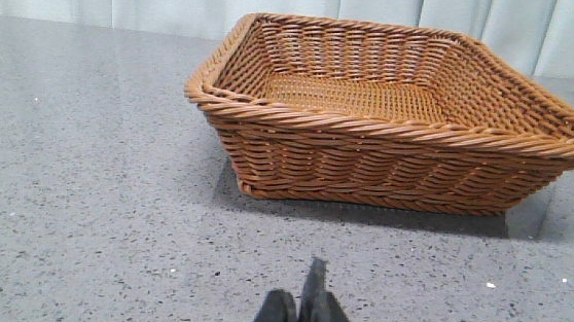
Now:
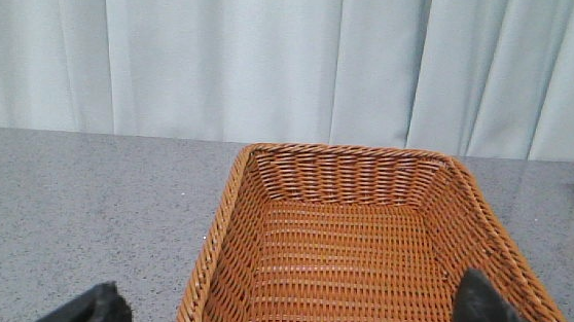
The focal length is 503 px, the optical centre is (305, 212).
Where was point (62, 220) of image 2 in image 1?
[58, 74]
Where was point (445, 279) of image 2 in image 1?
hidden
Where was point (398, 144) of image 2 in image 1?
hidden
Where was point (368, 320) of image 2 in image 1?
hidden
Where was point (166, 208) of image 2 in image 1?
[167, 75]
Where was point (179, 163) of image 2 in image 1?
[180, 50]
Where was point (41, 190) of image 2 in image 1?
[37, 55]
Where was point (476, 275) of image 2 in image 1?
on the gripper
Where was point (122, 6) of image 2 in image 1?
out of view
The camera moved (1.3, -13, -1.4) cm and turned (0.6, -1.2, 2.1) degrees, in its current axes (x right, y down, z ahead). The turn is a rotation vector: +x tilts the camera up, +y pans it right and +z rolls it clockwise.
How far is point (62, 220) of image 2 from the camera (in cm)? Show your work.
Match in image 1: (58, 74)
Lens distortion: small
Without the rotation = (58, 74) rotated by (-0.6, 1.2, -2.1) degrees = (67, 90)
Shift in y = 90 - 220 = -130 px
Pixels from centre = 90 - 212 = -122 px
Depth = (focal length * move down - pixels from centre * move ahead) / shift = (503 * (-13) - (-122) * (-1.4)) / (-130) = (-6539 - 170.8) / (-130) = -6709.8 / (-130) = 51.6 cm
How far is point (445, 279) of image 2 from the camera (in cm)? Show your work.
Match in image 1: hidden, so can't triangulate
Depth ≈ 44.7 cm
